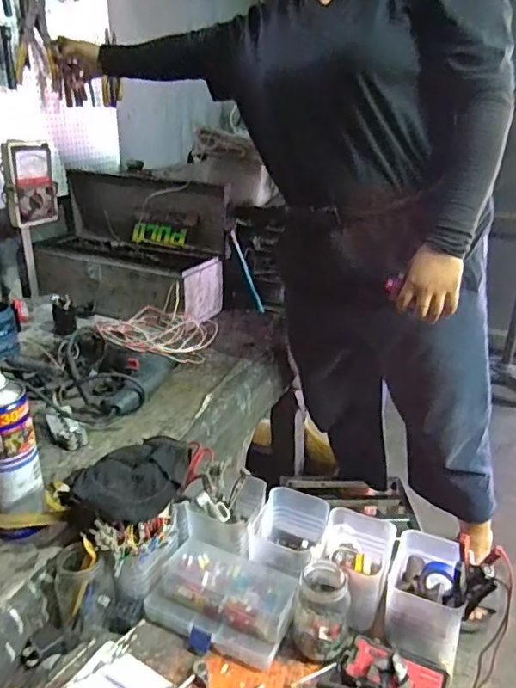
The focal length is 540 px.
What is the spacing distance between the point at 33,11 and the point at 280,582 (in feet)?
4.351

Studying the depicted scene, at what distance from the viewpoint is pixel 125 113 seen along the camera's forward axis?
169.9cm

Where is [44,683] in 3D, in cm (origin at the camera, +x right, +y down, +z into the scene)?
(-23.0, 36.5, 58.4)

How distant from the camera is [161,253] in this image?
1.419m

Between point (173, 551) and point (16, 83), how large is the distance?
1.141 meters

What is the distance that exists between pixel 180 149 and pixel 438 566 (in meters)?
1.756

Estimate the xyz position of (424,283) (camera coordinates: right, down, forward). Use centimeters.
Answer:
(26.2, -9.6, 85.5)

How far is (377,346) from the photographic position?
1.046m

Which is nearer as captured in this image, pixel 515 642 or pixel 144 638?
pixel 144 638

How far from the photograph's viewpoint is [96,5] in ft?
4.793

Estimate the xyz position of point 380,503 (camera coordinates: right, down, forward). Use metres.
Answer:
(0.328, 0.427, 1.452)

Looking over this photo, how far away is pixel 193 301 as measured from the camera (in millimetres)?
1283

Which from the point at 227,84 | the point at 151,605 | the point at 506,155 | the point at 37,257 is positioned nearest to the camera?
the point at 151,605

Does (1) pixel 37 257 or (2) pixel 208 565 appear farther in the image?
(1) pixel 37 257

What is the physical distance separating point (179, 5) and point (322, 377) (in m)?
1.450

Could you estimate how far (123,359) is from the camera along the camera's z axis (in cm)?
102.9

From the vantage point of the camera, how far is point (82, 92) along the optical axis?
1380 mm

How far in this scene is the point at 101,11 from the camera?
4.847 feet

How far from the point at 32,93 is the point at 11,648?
1.224 metres

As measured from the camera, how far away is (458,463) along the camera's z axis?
1098mm

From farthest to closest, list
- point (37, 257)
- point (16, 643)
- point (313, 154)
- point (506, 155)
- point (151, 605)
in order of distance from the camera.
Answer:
point (506, 155), point (37, 257), point (313, 154), point (151, 605), point (16, 643)

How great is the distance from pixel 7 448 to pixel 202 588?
11.35 inches

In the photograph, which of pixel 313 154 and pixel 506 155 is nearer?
pixel 313 154
